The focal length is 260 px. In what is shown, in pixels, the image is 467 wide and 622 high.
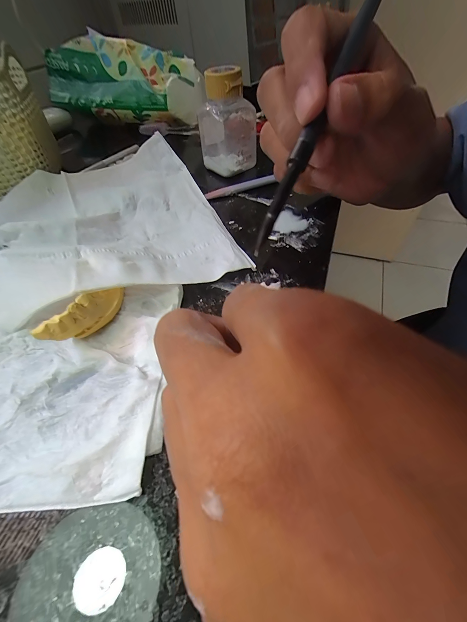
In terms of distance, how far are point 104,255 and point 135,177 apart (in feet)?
0.421

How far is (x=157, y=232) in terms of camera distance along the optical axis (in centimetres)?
19.0

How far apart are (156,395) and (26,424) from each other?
5.6 centimetres

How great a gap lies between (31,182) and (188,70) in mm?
237

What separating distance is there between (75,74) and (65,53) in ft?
0.075

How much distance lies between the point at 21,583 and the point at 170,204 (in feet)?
0.707

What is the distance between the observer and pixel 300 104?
0.105m

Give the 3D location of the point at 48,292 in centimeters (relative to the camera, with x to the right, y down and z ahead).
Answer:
(-9.2, -0.9, 12.8)

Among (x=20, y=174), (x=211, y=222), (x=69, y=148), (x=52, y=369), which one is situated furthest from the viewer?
(x=69, y=148)

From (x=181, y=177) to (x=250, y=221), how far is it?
3.40 inches

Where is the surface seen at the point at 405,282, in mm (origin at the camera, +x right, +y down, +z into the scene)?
(551, -92, 823)

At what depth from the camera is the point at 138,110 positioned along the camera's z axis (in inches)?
12.07

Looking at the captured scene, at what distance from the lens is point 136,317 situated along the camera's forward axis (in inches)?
5.38

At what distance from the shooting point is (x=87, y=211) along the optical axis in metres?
0.205

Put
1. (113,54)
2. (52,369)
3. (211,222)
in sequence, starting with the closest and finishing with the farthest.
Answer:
(52,369), (211,222), (113,54)

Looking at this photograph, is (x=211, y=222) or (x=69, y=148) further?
(x=69, y=148)

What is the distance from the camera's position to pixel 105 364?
12.3 cm

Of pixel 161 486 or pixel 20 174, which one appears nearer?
pixel 161 486

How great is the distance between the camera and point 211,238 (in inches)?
6.96

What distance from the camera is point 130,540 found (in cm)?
8.4

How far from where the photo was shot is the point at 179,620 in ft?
0.237

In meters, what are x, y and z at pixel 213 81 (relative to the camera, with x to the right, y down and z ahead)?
(-0.015, -0.175, 0.196)

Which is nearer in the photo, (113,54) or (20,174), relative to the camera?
(20,174)
